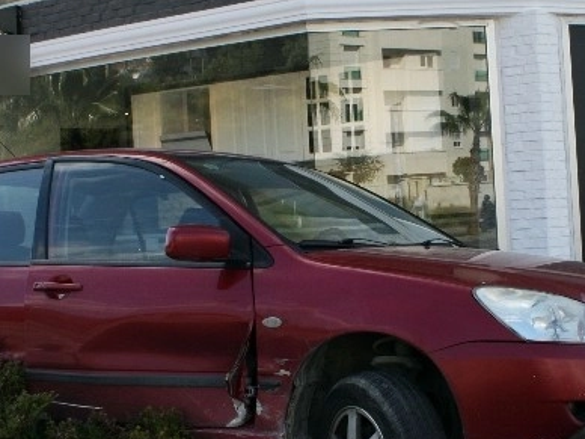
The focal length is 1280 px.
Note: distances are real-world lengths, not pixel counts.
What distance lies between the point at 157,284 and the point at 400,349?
1.06 m

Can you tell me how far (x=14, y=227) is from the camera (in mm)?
5833

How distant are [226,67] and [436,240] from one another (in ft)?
18.0

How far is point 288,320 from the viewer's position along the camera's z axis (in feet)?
15.8

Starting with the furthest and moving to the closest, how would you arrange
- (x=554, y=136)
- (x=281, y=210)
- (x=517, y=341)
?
(x=554, y=136) → (x=281, y=210) → (x=517, y=341)

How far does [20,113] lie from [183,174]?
7.76 m

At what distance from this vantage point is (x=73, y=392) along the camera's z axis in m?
5.42

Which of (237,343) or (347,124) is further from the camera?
(347,124)

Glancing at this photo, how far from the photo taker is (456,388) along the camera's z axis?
14.5 feet

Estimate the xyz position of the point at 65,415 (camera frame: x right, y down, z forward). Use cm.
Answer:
(-96, 83, 547)

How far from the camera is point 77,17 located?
11.8 metres

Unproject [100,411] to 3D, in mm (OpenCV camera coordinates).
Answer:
(-798, 795, 5340)

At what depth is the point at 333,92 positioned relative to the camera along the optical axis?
10.2 m

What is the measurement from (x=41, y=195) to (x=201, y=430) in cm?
144

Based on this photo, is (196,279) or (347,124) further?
(347,124)

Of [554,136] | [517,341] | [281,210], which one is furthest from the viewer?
[554,136]

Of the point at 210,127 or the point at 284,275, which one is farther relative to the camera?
the point at 210,127

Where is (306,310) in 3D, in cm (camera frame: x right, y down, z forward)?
(5, 34, 478)

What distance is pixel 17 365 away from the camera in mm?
5408

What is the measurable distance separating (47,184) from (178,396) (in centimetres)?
130

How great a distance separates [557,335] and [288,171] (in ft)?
6.37

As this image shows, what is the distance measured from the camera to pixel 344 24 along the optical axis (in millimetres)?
10100

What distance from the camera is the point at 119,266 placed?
536 centimetres
